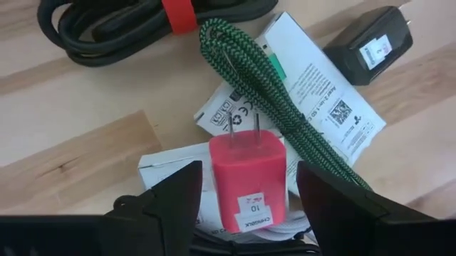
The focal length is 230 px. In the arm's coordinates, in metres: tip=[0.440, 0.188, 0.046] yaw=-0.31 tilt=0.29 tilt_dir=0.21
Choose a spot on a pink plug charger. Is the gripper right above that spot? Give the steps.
Pink plug charger: at (247, 152)
Going straight down, the gripper lands at: (251, 168)
Offset right in the image ≈ -0.003 m
Offset up in the image ≈ 0.009 m
Image right, in the arm's axes = (cos(yaw), sin(yaw)) = (cos(-0.31), sin(-0.31)) = (0.952, -0.305)
Image up, in the arm's axes = (-sin(yaw), cos(yaw)) = (0.305, 0.952)
Move = offset right * image right + offset up * image up = -0.003 * (0.952, -0.305) + 0.009 * (0.305, 0.952) = (0.000, 0.009) m
Target = tip + move = (0.440, 0.188) + (0.000, 0.009) = (0.440, 0.197) m
Length of the move = sqrt(0.000^2 + 0.009^2) = 0.009 m
Lined up (within 0.02 m)? 0.009 < 0.02, so yes
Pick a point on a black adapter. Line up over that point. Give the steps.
Black adapter: at (374, 41)
Going straight down, the gripper lands at: (251, 168)
Offset right in the image ≈ 0.082 m
Offset up in the image ≈ 0.062 m
Image right, in the arm's axes = (cos(yaw), sin(yaw)) = (cos(-0.31), sin(-0.31)) = (0.952, -0.305)
Image up, in the arm's axes = (-sin(yaw), cos(yaw)) = (0.305, 0.952)
Move = offset right * image right + offset up * image up = 0.082 * (0.952, -0.305) + 0.062 * (0.305, 0.952) = (0.097, 0.034) m
Target = tip + move = (0.440, 0.188) + (0.097, 0.034) = (0.537, 0.222) m
Length of the move = sqrt(0.097^2 + 0.034^2) = 0.103 m
Lined up to begin with (within 0.02 m)? 0.103 >= 0.02, so no
